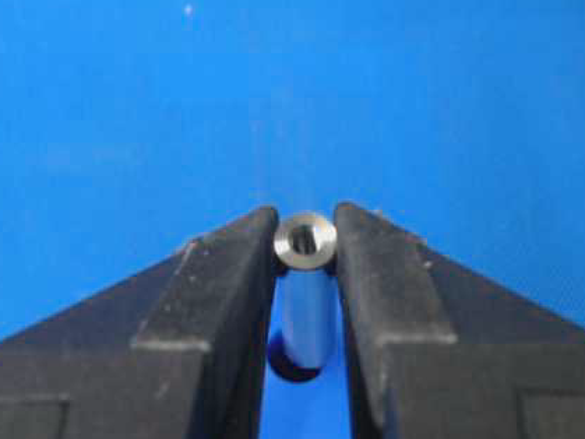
<question>Depth reading at point column 113, row 262 in millimeters? Answer in JSON.</question>
<answer>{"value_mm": 258}</answer>
<question>Say whether point column 112, row 246 is located less than 200 millimeters from the camera that shot this. Answer in JSON.</question>
<answer>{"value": false}</answer>
<question>what is distance between point column 117, row 188 and point column 112, row 246
Measure in millimeters. Answer in JSON.</question>
<answer>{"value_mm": 19}</answer>
<question>camera to point column 117, row 188 distance pls
Measure in millimeters. Answer in JSON.</question>
<answer>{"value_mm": 270}</answer>
<question>Distance between point column 113, row 262 and point column 141, row 202 please
Measure in millimeters. Answer in JSON.</question>
<answer>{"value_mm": 20}</answer>
<question>In this picture, how far from the camera is point column 504, row 158 in millimeters? Answer in JSON.</question>
<answer>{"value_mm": 267}</answer>
<question>Quick one: depth of point column 141, row 202 in millimeters? Answer in JSON.</question>
<answer>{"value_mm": 267}</answer>
